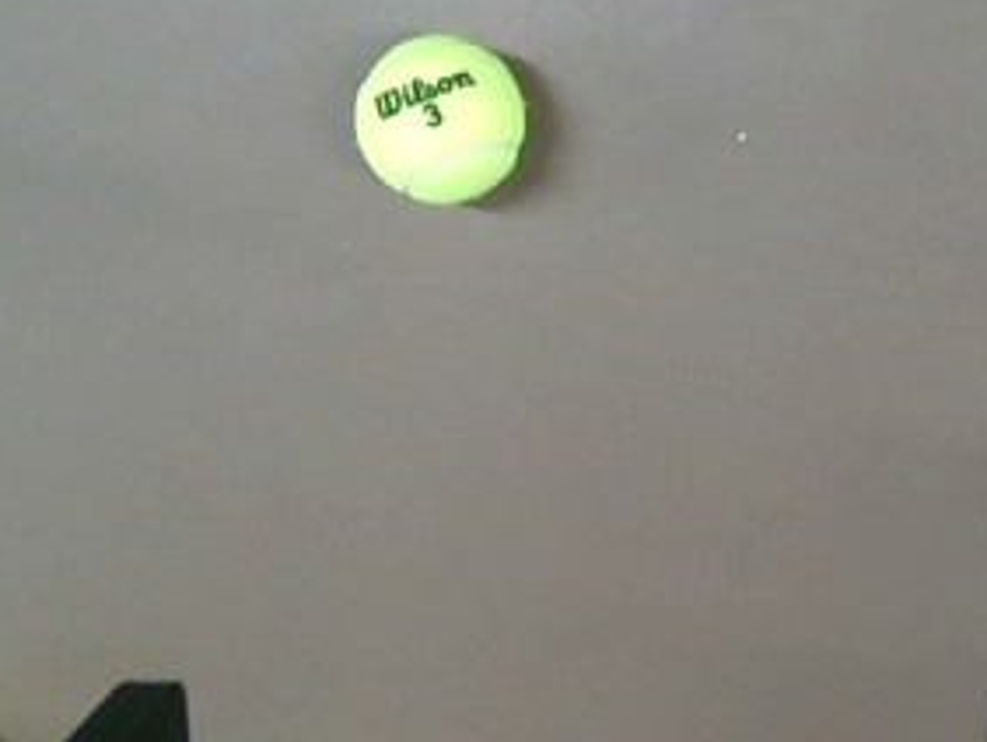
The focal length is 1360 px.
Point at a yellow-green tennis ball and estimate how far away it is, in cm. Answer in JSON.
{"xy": [435, 103], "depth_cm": 53.1}
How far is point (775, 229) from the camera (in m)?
0.579
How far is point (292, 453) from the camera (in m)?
0.623
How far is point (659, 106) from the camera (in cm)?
58.0
